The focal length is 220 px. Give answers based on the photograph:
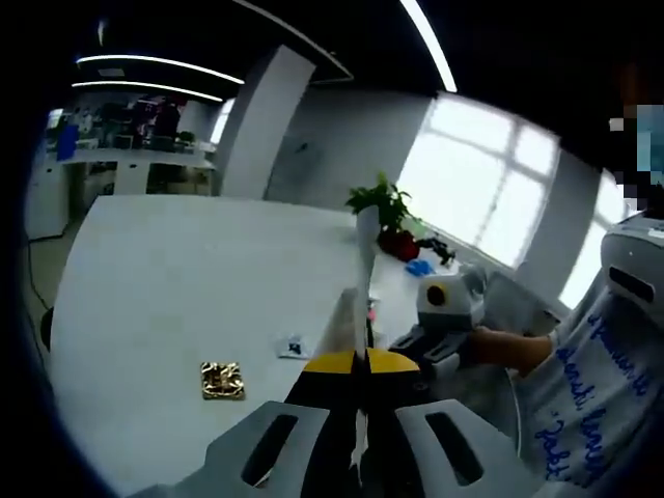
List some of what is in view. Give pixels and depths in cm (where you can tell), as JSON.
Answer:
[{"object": "potted plant", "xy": [389, 212], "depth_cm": 113.4}, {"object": "tube", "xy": [365, 280]}]

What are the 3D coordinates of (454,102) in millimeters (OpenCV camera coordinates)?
(1211, -1832, 1940)

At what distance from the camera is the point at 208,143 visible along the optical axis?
11.870ft

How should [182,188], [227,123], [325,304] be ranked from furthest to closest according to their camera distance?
[182,188]
[227,123]
[325,304]

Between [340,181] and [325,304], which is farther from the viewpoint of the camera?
[340,181]

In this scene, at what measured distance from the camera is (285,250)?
0.722 meters

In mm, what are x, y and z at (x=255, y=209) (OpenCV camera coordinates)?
(-490, -236, 1012)

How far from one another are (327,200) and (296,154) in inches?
36.93

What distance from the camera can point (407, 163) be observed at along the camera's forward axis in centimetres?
233.5

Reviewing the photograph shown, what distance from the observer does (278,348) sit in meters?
0.343

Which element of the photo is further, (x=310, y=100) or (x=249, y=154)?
(x=310, y=100)

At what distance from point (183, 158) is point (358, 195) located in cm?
225.4

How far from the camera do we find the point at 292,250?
744 mm

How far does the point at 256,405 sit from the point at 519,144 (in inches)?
111.99

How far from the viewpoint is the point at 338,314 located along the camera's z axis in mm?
257

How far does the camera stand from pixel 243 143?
2.138 metres

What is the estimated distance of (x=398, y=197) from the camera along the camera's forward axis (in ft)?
3.721

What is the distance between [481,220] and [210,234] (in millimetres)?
2354
